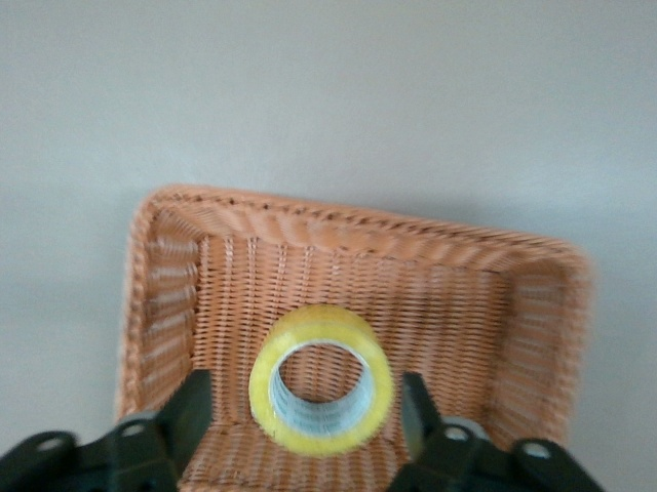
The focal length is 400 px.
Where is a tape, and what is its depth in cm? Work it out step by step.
Position in the image: (313, 429)
Edge pixels: (259, 355), (388, 409)
Apparent span = sqrt((388 - 259)**2 + (409 - 355)**2) = 140 px
Real span ~ 11.1 cm
Distance from the camera = focal length * real span / apparent span = 400 * 11.1 / 140 = 31.7 cm
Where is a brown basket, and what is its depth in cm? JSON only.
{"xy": [475, 308], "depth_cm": 35.9}
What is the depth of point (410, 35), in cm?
33.2
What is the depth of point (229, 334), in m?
0.359
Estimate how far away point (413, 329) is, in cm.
36.1
